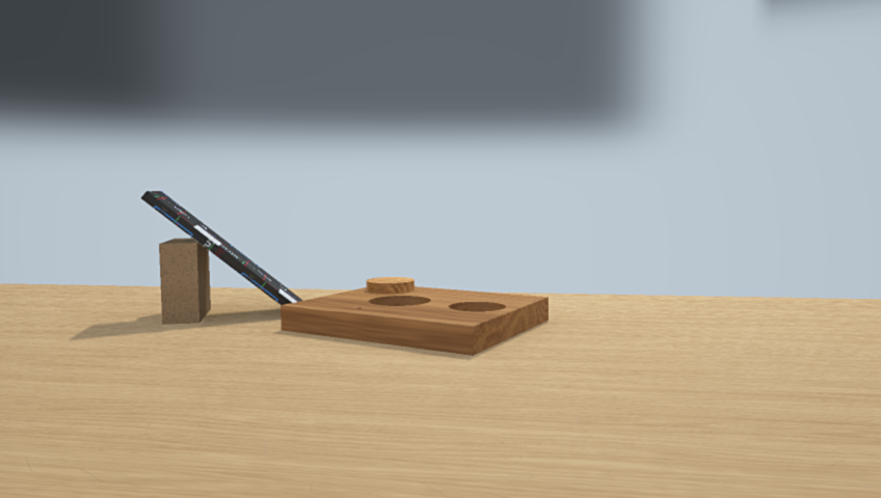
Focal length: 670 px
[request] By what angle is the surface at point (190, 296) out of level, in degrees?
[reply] 90 degrees
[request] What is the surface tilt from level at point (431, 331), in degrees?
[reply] 90 degrees
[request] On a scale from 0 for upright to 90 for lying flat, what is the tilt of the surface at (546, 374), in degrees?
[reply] 90 degrees
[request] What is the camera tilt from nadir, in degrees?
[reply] 85 degrees
